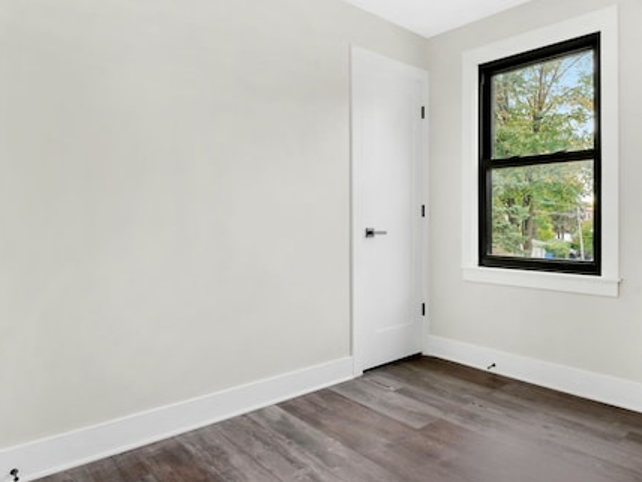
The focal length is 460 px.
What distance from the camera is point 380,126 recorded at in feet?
11.4

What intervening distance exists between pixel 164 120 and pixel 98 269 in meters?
0.82

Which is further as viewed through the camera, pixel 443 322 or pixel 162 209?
pixel 443 322

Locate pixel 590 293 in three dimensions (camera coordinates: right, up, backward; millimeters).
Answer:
(1719, -336, -2770)

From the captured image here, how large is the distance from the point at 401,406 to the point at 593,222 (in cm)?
170

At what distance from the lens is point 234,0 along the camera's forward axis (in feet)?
8.96

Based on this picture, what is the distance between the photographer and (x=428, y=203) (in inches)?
150

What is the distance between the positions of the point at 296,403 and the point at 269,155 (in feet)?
5.06

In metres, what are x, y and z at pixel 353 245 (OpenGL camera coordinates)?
(0.24, -0.03, -3.31)

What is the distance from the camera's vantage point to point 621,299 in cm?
263

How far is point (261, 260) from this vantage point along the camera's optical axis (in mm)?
2902

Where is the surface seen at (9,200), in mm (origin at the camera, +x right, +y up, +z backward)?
(-1312, 178, -2146)

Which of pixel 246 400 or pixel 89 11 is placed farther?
pixel 246 400

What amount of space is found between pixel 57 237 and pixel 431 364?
8.70ft

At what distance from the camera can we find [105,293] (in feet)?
7.82

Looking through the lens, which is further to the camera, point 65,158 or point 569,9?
point 569,9

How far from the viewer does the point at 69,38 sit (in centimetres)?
225

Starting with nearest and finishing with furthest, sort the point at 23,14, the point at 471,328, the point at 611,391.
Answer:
the point at 23,14, the point at 611,391, the point at 471,328

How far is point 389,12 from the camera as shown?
333cm

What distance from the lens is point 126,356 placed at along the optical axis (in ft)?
8.05

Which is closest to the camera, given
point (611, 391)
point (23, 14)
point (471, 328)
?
point (23, 14)

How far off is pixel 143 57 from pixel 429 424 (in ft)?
8.12

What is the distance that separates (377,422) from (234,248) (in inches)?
50.6
